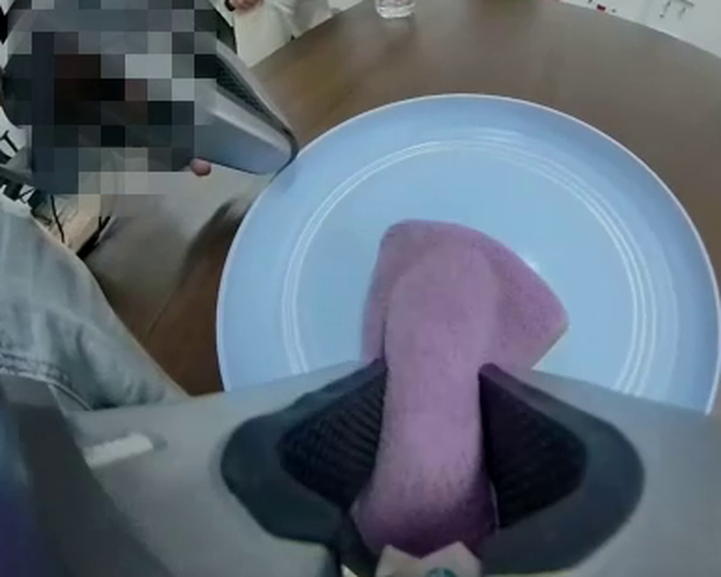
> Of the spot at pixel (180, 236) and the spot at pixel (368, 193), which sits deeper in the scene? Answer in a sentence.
When the spot at pixel (180, 236) and the spot at pixel (368, 193) are compared by camera distance, the farther is the spot at pixel (180, 236).
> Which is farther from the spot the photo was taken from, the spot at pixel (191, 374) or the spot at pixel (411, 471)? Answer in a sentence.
As for the spot at pixel (191, 374) and the spot at pixel (411, 471), the farther away is the spot at pixel (191, 374).
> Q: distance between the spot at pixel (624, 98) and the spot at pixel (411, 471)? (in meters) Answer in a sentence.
The direct distance between the spot at pixel (624, 98) and the spot at pixel (411, 471) works out to 0.373 metres.
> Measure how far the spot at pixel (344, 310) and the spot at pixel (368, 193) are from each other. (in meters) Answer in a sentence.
The 3D distance between the spot at pixel (344, 310) and the spot at pixel (368, 193) comes to 0.075 metres.
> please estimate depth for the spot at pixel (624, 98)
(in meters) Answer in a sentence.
Relative to the camera, the spot at pixel (624, 98) sits at a depth of 0.171 metres.
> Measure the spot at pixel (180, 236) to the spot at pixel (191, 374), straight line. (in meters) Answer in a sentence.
In the real scene, the spot at pixel (180, 236) and the spot at pixel (191, 374) are separated by 0.106 metres, point to point.
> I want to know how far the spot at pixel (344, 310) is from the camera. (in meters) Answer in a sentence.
The spot at pixel (344, 310) lies at roughly 0.150 metres from the camera.
